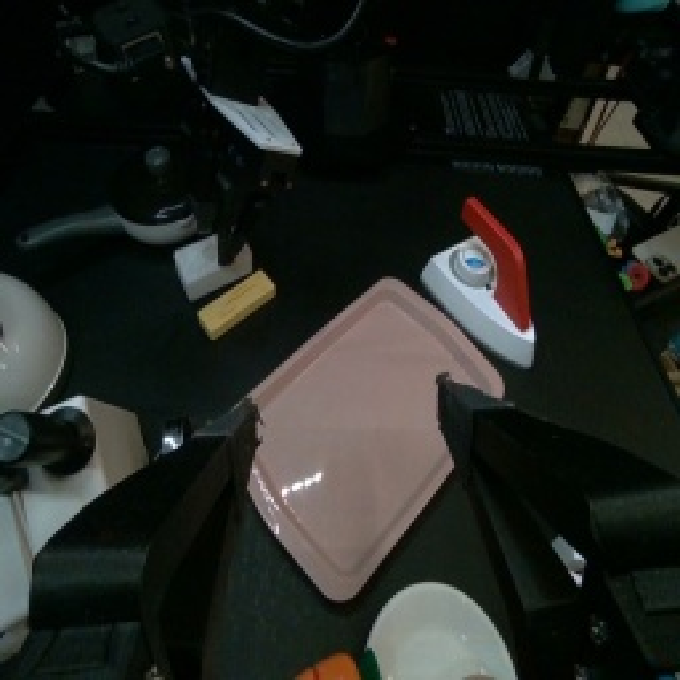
Can you tell me whether the point at (439,104) or the pink board @ (373,373) is closer to the camera? Answer in a sentence.
It looks like the pink board @ (373,373) is nearer.
Find which of the egg block @ (235,306) and the point at (354,529) lies farther from the camera. Answer in a sentence.
It's the egg block @ (235,306).
What's the distance from my viewpoint to the point at (641,399)? Tell me briefly.
39.3 cm.
depth from camera for the point at (54,428)
Tell me briefly.
Close to 17.6 cm.
Looking at this photo, what's the depth of the point at (397,232)? Answer in a sentence.
I'd estimate 49.6 cm.
Say which is more distant from the camera: the point at (463,147) or the point at (343,630). Answer in a sentence.
The more distant is the point at (463,147).
How far is the egg block @ (235,306) away from the pink board @ (373,373)? Tell me briefly.
About 14.6 cm, straight-line.
